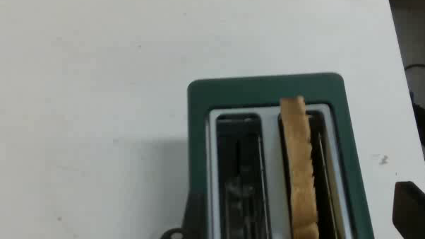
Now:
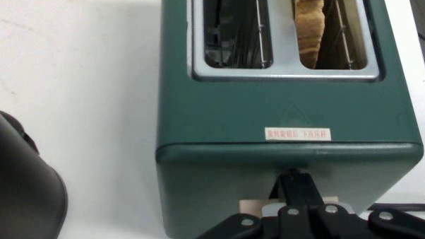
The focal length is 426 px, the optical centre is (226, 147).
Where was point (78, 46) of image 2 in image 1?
[123, 186]
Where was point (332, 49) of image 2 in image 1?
[329, 235]
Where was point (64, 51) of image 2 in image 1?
[113, 192]
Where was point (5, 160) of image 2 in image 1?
out of view
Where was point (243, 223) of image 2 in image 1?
out of view
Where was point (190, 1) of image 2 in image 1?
[210, 221]
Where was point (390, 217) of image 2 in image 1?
out of view
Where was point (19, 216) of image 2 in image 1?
out of view
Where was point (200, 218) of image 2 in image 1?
out of view
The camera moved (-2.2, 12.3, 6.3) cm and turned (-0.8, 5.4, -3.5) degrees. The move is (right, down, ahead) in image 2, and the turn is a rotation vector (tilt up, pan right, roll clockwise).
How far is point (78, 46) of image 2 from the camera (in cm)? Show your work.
In image 1: (123, 186)
Lens distortion: small
Without the rotation = (123, 186) rotated by (0.8, -5.4, 3.5) degrees = (77, 173)
Disparity in y = 173 − 46 = 127 px
Pixels from centre = 173 − 147 = 26 px
Depth = (focal length × move down − pixels from centre × move ahead) ÷ disparity = (426 × 12.3 − 26 × 6.3) ÷ 127 = (5239.8 − 163.8) ÷ 127 = 5076 ÷ 127 = 40.0 cm
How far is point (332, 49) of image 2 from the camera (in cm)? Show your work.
In image 1: (329, 235)
Lens distortion: small
Without the rotation = (329, 235) rotated by (0.8, -5.4, 3.5) degrees = (282, 232)
Disparity in y = 232 − 49 = 183 px
Pixels from centre = 232 − 147 = 85 px
Depth = (focal length × move down − pixels from centre × move ahead) ÷ disparity = (426 × 12.3 − 85 × 6.3) ÷ 183 = (5239.8 − 535.5) ÷ 183 = 4704.3 ÷ 183 = 25.7 cm
